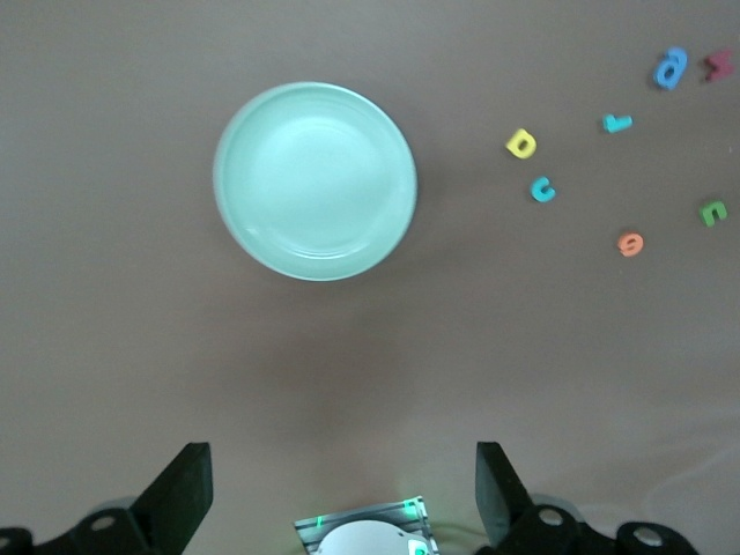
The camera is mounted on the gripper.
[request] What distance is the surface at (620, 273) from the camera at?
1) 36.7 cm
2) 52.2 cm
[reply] 2
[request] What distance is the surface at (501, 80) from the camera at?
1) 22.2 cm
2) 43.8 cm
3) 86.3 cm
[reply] 2
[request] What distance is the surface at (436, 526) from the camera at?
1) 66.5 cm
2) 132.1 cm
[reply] 1
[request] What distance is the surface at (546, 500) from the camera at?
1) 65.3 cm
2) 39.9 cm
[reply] 1
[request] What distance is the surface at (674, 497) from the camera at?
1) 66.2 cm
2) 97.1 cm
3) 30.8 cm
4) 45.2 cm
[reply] 1
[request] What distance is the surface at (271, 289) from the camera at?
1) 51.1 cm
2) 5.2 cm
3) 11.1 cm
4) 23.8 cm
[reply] 1
